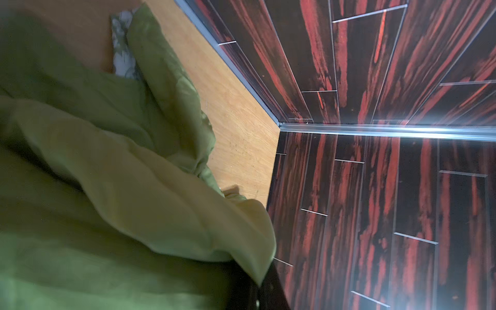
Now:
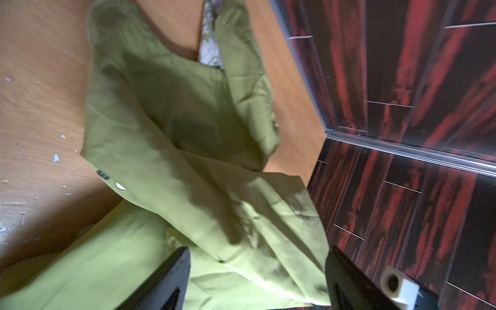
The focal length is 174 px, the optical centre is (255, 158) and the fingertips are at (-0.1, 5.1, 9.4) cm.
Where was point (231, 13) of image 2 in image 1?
[141, 26]
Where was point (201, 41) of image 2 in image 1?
[113, 54]
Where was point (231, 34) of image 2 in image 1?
[144, 44]
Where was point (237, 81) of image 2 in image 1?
[159, 87]
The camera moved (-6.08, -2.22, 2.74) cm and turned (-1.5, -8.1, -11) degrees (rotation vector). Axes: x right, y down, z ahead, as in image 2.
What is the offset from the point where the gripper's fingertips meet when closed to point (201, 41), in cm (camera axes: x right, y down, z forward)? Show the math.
Match in image 1: (113, 54)
Lens distortion: small
Without the rotation = (113, 54) rotated by (1.5, 8.1, 11) degrees = (168, 36)
Disparity in x = 168 − 201 = -33 px
Pixels from centre = 168 − 255 = -87 px
Depth = (focal length × move right − pixels from centre × move ahead) ÷ disparity = (174 × (-6.08) − (-87) × 2.74) ÷ (-33) = (-1057.92 − (-238.38)) ÷ (-33) = -819.54 ÷ (-33) = 24.8 cm
Right of the camera ≈ -7.8 cm
Down from the camera ≈ -15.6 cm
Offset = (right, down, depth) − fingertips = (-7.8, -15.6, 24.8) − (-0.1, 5.1, 9.4) = (-7.7, -20.7, 15.4) cm
Between the fingers? no
